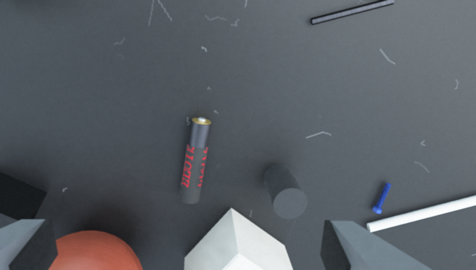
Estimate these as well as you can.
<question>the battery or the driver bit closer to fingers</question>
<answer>the battery</answer>
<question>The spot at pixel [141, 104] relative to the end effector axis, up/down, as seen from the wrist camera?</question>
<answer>2.3 centimetres up</answer>
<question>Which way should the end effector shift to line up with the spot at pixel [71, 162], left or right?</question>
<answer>left</answer>
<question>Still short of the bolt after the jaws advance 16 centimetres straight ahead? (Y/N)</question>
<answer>N</answer>
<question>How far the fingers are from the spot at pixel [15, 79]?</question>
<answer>11.8 centimetres</answer>
